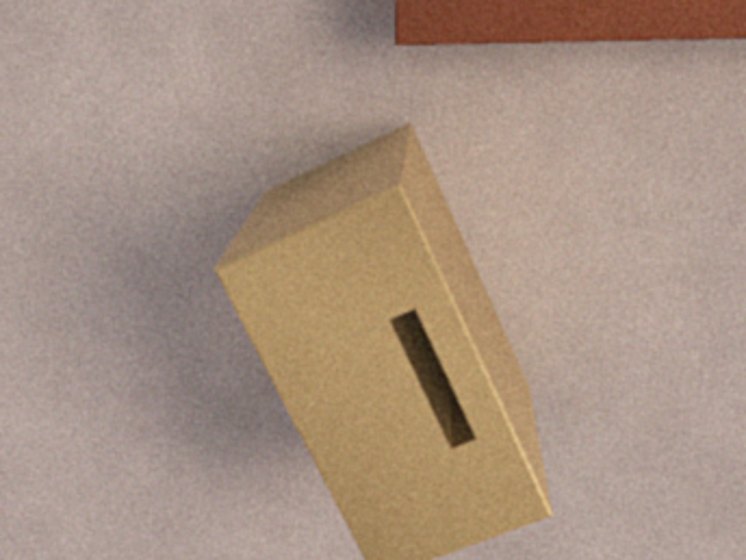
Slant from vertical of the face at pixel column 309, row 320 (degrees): 90
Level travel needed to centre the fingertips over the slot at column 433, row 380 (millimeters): 10
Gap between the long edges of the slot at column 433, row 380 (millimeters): 5
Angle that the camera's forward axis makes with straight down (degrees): 16
